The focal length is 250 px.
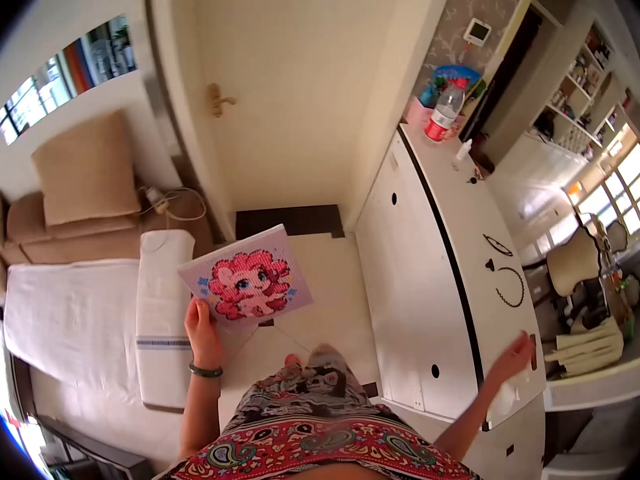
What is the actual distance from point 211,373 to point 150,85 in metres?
0.930

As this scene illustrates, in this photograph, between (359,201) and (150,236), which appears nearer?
(150,236)

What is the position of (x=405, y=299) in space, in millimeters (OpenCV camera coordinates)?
(364, 258, 988)

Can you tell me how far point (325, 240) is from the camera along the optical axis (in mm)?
1887

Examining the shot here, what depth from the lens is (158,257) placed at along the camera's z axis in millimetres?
902

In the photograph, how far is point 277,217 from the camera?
1901 mm

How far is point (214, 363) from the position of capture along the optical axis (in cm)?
37.5

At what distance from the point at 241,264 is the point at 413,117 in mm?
914

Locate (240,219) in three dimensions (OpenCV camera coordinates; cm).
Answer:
(-61.2, -15.2, 182.4)

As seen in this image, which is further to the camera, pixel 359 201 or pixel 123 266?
pixel 359 201

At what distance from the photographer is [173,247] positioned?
93.6 centimetres

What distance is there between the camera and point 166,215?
95.5 cm

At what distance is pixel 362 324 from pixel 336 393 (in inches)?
54.46

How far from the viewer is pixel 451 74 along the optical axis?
2.219 ft

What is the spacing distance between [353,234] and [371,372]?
3.150 feet

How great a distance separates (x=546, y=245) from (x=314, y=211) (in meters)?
4.455

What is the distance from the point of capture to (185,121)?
0.794 m

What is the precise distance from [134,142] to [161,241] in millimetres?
447

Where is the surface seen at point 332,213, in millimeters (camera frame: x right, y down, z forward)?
(87, -190, 1771)

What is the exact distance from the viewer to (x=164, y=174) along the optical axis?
96.1cm
